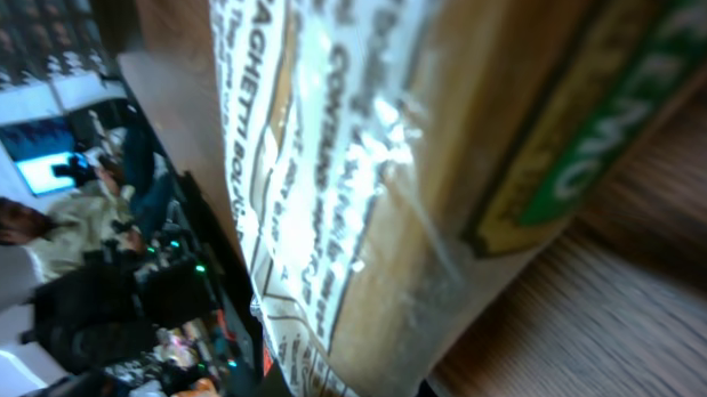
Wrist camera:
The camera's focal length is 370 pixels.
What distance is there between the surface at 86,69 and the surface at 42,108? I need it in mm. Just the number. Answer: 2647
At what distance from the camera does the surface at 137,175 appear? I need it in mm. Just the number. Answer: 2034
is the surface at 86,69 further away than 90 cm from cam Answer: No
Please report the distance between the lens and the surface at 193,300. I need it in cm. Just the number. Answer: 37.4
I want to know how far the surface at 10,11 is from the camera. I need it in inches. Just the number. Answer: 14.1
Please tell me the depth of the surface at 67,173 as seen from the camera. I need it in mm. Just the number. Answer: 2050
